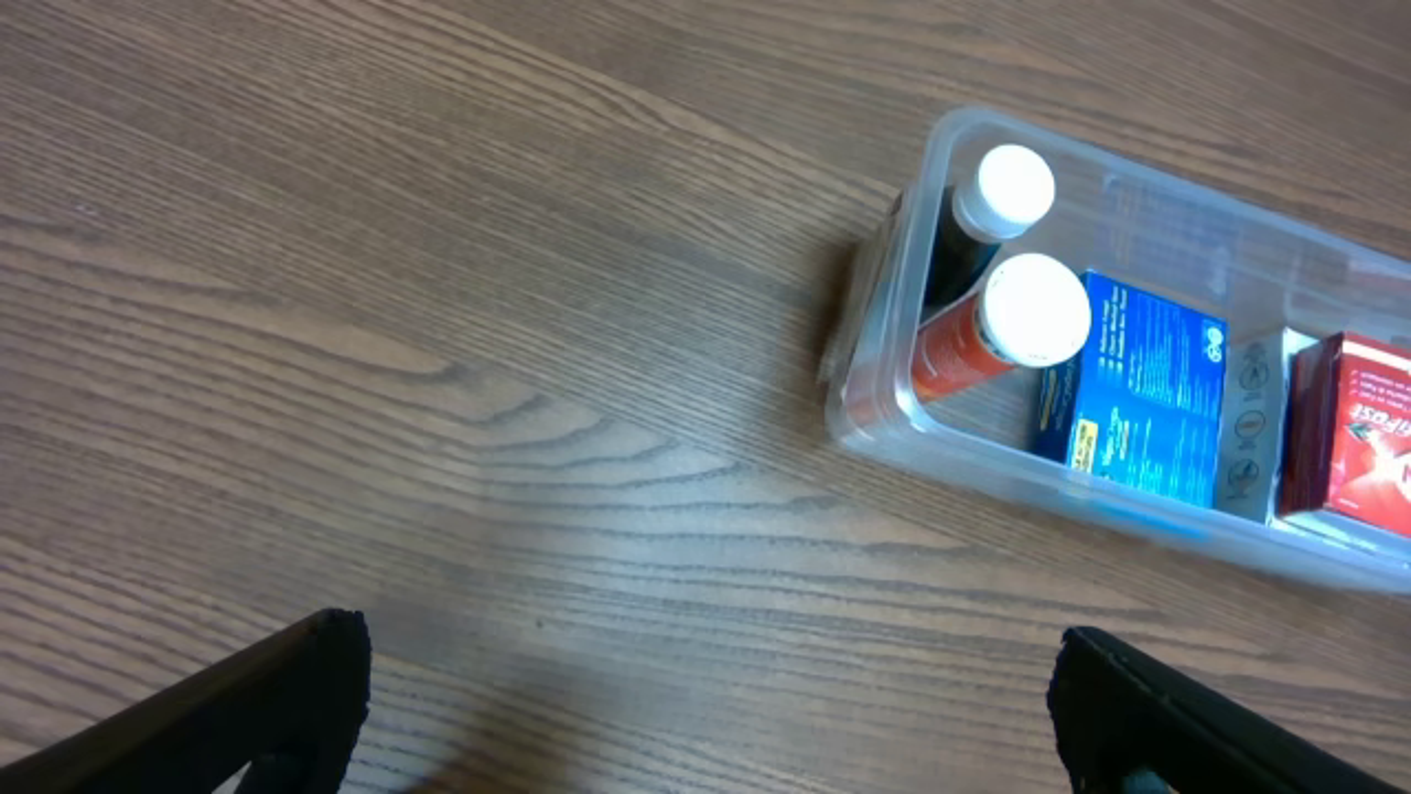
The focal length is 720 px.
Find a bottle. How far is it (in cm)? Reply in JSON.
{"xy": [1017, 327], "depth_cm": 20.6}
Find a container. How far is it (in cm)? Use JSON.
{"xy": [1242, 263], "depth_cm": 31.4}
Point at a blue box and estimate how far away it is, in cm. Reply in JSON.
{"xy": [1129, 398], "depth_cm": 33.3}
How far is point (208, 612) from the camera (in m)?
0.275
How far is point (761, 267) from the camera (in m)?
0.348
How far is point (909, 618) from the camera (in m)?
0.330
